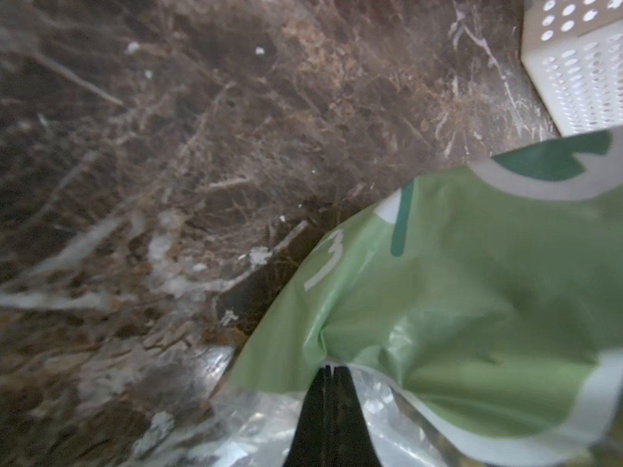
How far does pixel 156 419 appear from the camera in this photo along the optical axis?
0.271 ft

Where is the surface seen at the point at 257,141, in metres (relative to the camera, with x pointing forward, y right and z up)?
(0.098, -0.020, 0.032)

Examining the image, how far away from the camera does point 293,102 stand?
4.18 inches

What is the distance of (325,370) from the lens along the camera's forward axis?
8.9 cm

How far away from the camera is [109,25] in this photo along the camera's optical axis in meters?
0.07

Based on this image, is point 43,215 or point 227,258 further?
point 227,258

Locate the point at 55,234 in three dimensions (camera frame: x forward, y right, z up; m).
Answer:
(0.069, -0.063, 0.000)

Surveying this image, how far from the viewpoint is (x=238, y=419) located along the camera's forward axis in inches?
3.80

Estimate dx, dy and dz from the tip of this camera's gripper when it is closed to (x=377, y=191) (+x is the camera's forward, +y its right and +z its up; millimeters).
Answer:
(42, 29, 71)

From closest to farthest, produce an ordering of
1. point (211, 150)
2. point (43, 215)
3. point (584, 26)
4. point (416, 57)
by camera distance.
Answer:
point (43, 215) < point (211, 150) < point (416, 57) < point (584, 26)

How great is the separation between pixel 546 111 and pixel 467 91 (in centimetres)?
23.9

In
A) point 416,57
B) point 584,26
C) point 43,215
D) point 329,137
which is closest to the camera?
point 43,215

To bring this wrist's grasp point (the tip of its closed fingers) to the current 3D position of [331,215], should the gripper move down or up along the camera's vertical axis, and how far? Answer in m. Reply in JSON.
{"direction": "up", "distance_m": 0.058}

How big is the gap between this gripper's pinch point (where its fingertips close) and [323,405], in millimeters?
22

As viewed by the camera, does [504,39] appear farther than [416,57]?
Yes

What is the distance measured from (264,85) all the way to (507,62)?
0.28m

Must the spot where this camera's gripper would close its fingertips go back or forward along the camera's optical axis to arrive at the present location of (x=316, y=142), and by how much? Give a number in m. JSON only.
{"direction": "forward", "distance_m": 0.018}

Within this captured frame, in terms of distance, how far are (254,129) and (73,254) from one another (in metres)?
0.06

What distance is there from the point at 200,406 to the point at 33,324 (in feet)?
0.16

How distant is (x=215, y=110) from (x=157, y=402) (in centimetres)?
8.8

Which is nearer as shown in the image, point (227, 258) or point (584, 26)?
point (227, 258)

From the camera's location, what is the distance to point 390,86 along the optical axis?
14.1 centimetres

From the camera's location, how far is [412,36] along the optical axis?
151 millimetres

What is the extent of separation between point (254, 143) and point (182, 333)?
0.213ft

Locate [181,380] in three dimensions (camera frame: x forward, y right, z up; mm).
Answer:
(86, -41, -44)

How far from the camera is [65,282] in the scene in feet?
0.23

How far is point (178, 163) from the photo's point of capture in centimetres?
8.4
